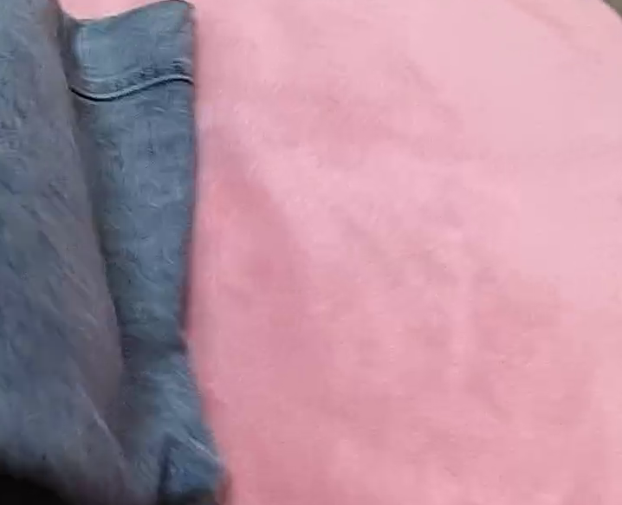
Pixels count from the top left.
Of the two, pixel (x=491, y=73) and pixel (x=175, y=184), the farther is pixel (x=491, y=73).
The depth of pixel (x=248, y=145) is 7.0 inches.
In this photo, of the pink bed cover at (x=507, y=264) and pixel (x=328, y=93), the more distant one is pixel (x=328, y=93).
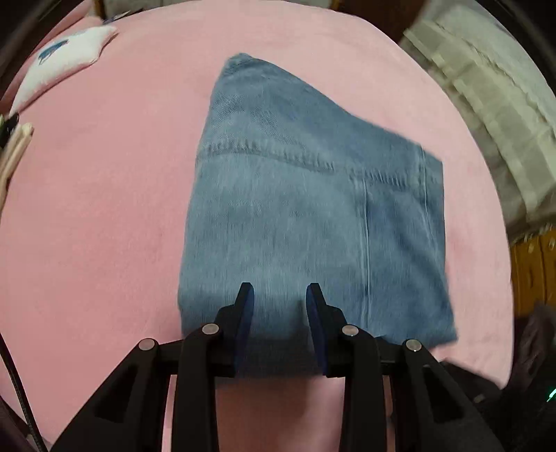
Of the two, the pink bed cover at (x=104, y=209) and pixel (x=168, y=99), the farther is pixel (x=168, y=99).
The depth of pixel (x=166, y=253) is 6.6 inches.
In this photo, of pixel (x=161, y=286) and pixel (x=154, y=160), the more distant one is pixel (x=154, y=160).
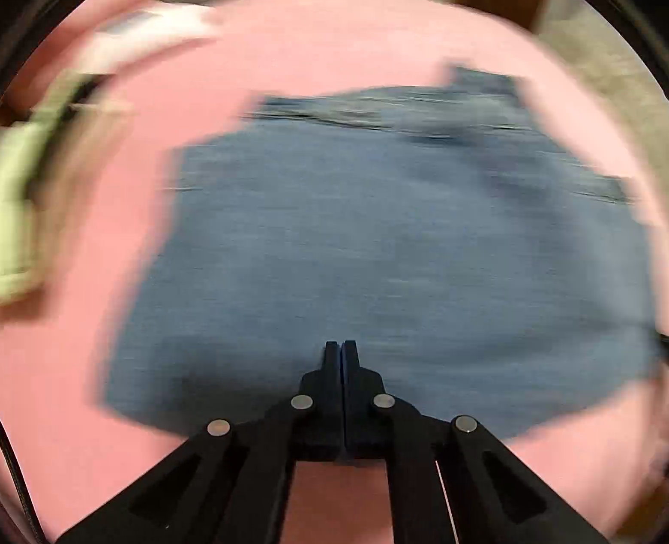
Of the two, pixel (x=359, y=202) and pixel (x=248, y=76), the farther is pixel (x=248, y=76).
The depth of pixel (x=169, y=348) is 5.3 inches.
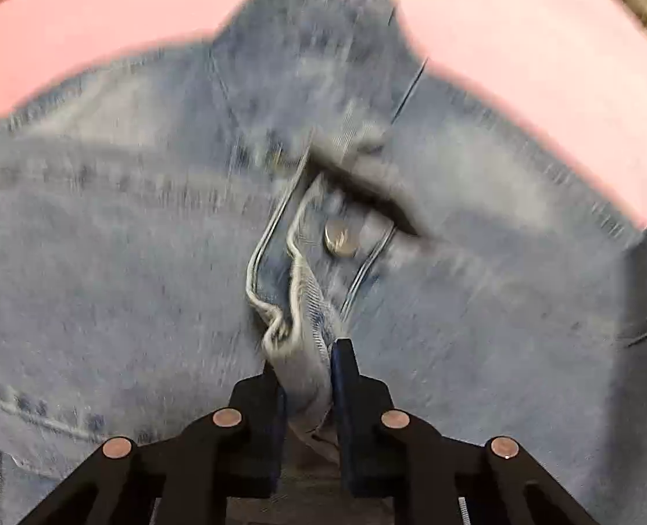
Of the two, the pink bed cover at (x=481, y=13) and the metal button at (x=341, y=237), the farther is the pink bed cover.
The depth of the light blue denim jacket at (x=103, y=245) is 4.5 inches.
